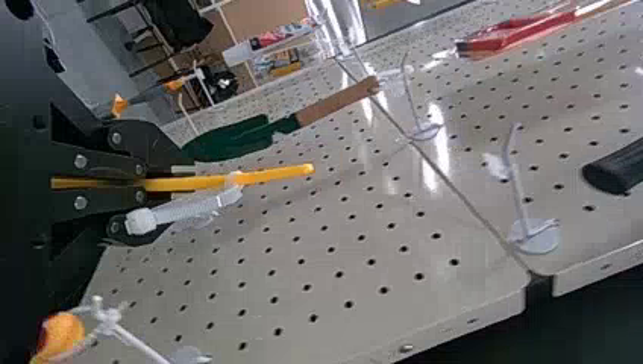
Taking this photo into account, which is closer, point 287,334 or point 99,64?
point 287,334

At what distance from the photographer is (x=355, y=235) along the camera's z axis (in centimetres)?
30.3

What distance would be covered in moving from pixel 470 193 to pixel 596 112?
162 millimetres

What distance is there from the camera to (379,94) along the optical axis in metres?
0.504

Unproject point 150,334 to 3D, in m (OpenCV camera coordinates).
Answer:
(-0.155, 0.136, 0.289)

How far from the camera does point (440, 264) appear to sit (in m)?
0.253

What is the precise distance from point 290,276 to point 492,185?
19.9 centimetres

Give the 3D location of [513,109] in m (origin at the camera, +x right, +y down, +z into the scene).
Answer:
(0.211, -0.080, 0.371)

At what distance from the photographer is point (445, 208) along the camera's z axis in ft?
0.966

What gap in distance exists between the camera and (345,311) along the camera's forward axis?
248 mm

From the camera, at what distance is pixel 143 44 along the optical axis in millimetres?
3328

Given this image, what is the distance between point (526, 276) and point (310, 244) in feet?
0.578

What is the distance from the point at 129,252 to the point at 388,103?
1.276ft

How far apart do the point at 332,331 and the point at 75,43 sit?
3.212 m

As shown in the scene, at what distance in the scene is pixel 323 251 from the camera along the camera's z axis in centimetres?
30.1

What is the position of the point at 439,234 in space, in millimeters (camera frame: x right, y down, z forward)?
(95, 45, 277)

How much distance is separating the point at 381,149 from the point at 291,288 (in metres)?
0.197

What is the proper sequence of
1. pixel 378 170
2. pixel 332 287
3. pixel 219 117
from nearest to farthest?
pixel 332 287 < pixel 378 170 < pixel 219 117

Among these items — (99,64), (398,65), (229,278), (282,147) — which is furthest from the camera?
(99,64)

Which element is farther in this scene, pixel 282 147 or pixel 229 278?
pixel 282 147

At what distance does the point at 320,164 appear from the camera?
409mm

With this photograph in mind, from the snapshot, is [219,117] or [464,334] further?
[219,117]

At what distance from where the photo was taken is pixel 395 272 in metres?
0.261
